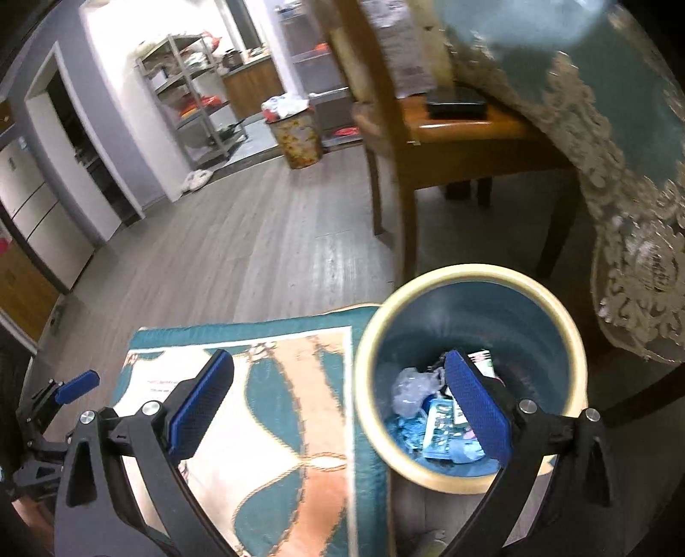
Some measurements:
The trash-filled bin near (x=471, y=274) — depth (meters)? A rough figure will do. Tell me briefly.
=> Approximately 0.30 metres.
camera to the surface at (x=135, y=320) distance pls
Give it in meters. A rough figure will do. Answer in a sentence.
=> The surface at (x=135, y=320) sits about 0.87 metres away.
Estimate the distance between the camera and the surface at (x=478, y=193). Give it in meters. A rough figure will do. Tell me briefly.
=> Roughly 0.73 metres.
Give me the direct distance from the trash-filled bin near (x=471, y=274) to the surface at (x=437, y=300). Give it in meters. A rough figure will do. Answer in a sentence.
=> It comes to 0.06 metres.
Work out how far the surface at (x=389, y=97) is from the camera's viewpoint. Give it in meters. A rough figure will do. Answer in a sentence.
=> The depth is 0.22 metres.
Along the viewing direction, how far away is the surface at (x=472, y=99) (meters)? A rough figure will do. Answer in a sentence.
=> It's roughly 0.25 metres from the lens.
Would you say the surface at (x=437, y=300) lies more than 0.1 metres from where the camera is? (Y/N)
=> Y
